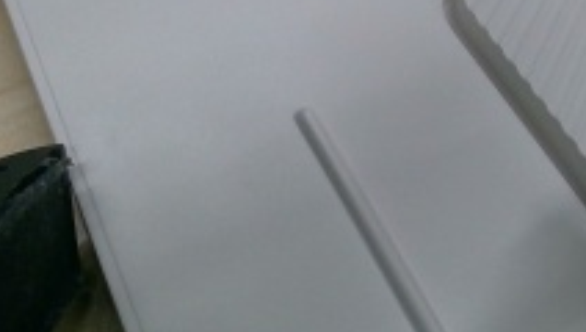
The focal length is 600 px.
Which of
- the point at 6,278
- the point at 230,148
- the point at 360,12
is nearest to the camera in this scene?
the point at 6,278

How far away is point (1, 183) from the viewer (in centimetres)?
7.3

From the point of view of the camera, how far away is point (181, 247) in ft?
0.292

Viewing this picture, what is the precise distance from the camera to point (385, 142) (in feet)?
0.308

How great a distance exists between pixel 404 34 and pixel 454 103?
2.2 cm

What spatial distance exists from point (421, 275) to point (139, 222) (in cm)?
4.0

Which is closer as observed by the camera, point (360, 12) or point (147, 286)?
point (147, 286)

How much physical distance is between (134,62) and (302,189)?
34 mm

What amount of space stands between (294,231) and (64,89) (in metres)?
0.042

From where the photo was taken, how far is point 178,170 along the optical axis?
0.087m

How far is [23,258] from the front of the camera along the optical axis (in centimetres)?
7.2

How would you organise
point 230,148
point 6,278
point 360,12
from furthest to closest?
point 360,12 > point 230,148 > point 6,278

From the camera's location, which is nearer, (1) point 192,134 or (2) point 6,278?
(2) point 6,278

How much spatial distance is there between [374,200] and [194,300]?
30 mm

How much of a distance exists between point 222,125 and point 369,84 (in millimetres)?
26

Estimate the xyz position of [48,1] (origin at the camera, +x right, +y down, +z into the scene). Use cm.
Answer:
(-4.4, -2.9, 10.6)

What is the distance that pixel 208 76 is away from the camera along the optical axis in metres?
0.095

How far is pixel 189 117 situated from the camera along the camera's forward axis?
0.091 meters

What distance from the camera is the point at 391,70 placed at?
10.2 centimetres

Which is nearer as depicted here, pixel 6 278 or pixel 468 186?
pixel 6 278

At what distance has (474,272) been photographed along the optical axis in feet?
0.282

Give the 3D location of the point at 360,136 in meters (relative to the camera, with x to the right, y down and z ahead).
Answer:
(0.011, -0.005, 0.096)

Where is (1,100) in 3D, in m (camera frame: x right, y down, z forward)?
(-0.054, -0.012, 0.112)
